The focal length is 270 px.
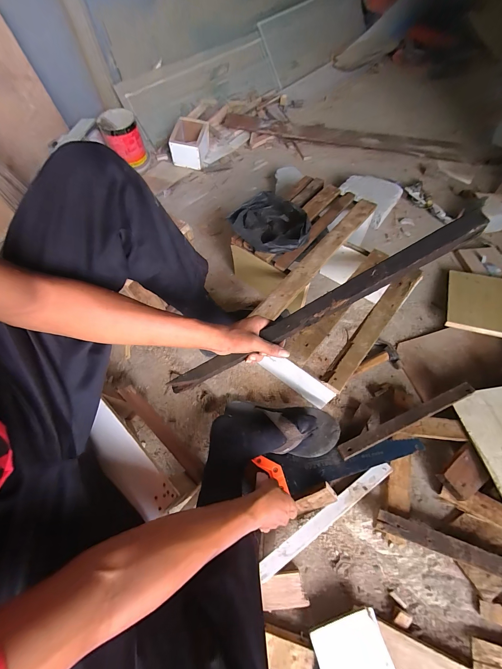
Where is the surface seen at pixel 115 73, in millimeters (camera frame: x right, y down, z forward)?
(-565, -1086, 1102)

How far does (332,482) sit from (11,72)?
1.55 metres

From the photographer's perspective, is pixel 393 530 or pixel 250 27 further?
pixel 250 27

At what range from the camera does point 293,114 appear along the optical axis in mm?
1423

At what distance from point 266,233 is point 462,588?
849 millimetres

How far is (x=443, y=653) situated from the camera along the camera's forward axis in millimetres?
477

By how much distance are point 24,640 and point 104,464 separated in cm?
26.4

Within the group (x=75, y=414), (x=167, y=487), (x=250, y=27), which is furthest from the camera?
(x=250, y=27)

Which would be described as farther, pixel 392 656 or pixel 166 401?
pixel 166 401

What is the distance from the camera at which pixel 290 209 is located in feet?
2.22

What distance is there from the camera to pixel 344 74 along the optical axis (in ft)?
5.57

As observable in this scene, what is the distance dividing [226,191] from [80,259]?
87.3 centimetres

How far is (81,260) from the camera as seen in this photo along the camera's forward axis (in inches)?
14.95

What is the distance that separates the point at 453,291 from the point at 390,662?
0.85m

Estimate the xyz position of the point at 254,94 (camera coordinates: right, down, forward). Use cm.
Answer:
(1.9, -133.2, 148.3)

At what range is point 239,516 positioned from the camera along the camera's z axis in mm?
401

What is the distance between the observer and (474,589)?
0.50 m

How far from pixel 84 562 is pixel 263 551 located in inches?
16.30

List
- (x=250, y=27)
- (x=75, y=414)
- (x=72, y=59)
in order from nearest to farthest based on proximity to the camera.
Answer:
1. (x=75, y=414)
2. (x=72, y=59)
3. (x=250, y=27)

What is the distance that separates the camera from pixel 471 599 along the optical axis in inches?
19.48

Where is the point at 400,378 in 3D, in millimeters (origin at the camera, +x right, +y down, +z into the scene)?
(389, 114, 698)

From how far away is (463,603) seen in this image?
49.4 centimetres

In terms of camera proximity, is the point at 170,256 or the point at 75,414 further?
the point at 170,256
